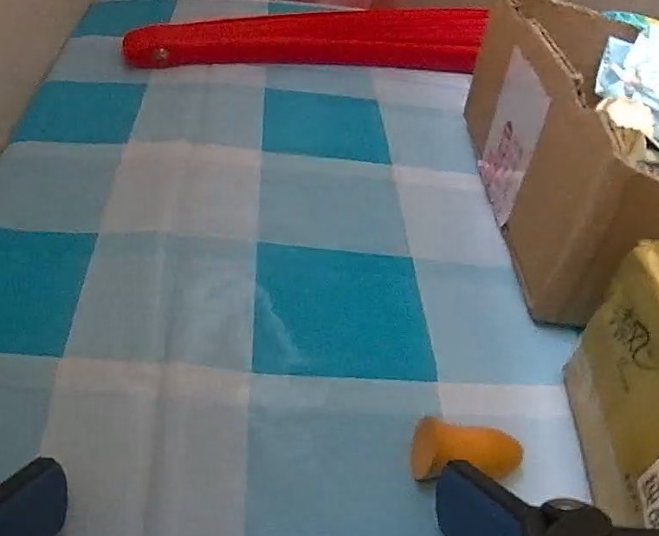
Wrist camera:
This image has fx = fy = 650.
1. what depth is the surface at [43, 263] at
204 millimeters
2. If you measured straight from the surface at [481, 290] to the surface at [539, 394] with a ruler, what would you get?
46 millimeters
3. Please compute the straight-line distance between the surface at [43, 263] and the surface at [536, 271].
168 millimeters
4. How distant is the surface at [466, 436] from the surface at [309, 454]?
42 millimeters
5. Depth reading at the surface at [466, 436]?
164 millimeters
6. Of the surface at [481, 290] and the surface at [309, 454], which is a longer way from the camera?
the surface at [481, 290]
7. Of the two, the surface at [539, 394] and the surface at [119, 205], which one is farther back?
the surface at [119, 205]
